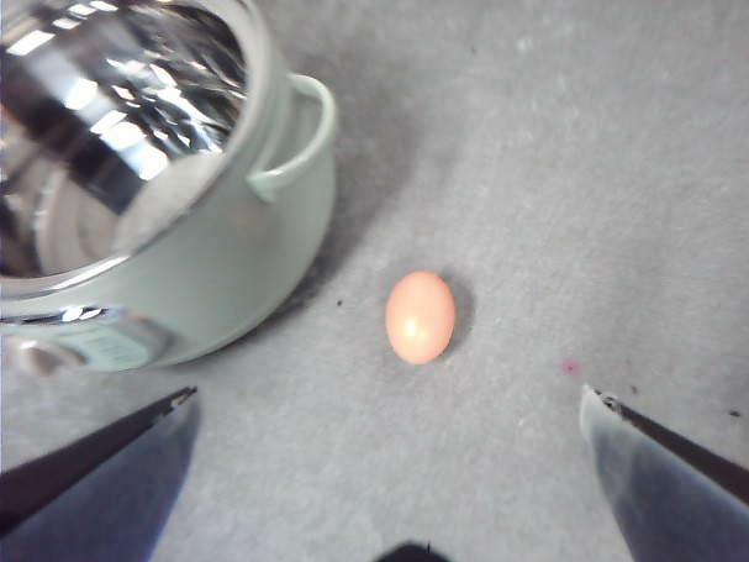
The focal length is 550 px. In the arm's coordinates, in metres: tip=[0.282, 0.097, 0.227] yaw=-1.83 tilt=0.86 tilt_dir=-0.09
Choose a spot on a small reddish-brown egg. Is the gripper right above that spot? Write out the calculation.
Small reddish-brown egg: pixel (421, 316)
Where the gripper would land: (470, 506)
Offset right in the picture ≈ -0.022 m
Offset up in the picture ≈ 0.101 m
Picture right, in the arm's axes = (cos(yaw), sin(yaw)) = (cos(-1.83), sin(-1.83)) = (-0.256, -0.967)
Picture up, in the arm's axes = (-sin(yaw), cos(yaw)) = (0.967, -0.256)
Move = offset right · picture right + offset up · picture up = -0.022 · (-0.256, -0.967) + 0.101 · (0.967, -0.256) = (0.103, -0.005) m
New position = tip + move = (0.282, 0.097) + (0.103, -0.005) = (0.385, 0.092) m
Distance to move = √(0.103² + (-0.005)²) = 0.103 m
Lined up (within 0.02 m)? 0.103 ≥ 0.02, so no
